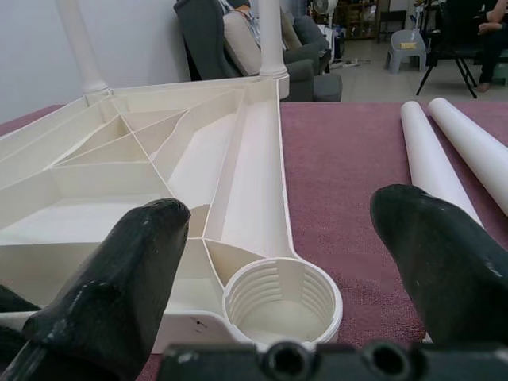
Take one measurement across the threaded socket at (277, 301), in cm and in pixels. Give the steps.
Actual span: about 5.1 cm
Edge pixels: (224, 302), (341, 300)
Apparent span = sqrt((341 - 224)^2 + (302 - 300)^2) = 117 px
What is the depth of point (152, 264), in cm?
7.2
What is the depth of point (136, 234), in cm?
7.1
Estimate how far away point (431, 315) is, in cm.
7.7
